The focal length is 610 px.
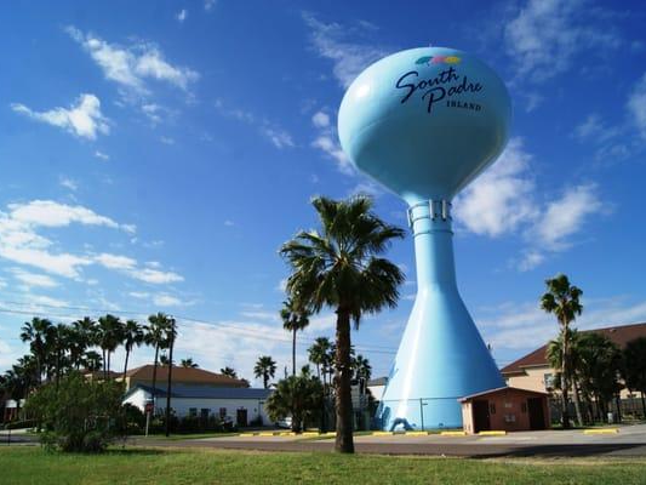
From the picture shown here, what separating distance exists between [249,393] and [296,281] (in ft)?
158

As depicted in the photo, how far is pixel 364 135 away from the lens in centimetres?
3402

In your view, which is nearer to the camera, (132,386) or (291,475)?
(291,475)

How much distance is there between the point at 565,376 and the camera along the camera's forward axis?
36.0 m

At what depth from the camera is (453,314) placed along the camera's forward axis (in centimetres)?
3329

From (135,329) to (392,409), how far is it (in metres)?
43.7

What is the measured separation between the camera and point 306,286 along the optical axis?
66.1 feet

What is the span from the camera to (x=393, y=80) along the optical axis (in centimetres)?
3283

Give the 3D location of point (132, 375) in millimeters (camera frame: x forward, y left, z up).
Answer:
(68910, 21467, -14981)

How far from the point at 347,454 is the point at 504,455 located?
4.52 m

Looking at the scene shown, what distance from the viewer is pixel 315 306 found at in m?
20.2

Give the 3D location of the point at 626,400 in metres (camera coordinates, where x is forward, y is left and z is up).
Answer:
(49.95, -25.24, -13.17)

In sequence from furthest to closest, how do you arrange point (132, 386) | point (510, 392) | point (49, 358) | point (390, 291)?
point (49, 358), point (132, 386), point (510, 392), point (390, 291)

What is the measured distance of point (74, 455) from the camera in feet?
71.2

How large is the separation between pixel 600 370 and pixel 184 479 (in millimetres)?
33125

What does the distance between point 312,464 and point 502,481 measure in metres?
5.39

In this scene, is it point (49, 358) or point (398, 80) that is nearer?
point (398, 80)

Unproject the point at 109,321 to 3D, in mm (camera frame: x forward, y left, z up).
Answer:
(67265, 23474, -8738)

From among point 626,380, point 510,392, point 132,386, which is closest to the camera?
point 510,392

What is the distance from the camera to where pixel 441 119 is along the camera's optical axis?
31.9m

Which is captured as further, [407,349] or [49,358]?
[49,358]

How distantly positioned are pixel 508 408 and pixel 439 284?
758 centimetres

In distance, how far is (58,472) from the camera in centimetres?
1582
